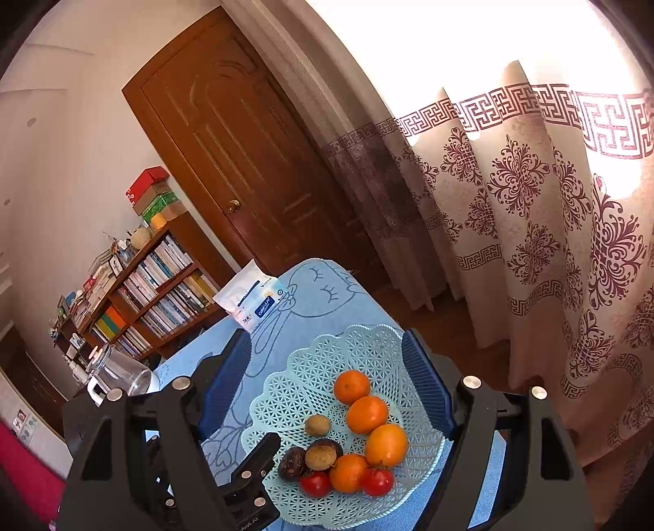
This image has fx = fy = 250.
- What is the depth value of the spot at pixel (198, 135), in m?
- 1.133 metres.
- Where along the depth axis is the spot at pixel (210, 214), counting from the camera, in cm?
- 133.8 centimetres.
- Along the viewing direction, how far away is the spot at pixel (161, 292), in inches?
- 49.8 inches.
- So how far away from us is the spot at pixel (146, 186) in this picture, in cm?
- 106.6 centimetres.
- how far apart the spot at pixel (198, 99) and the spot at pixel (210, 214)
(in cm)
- 69.7 centimetres.
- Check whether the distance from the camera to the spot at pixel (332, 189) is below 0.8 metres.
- No.
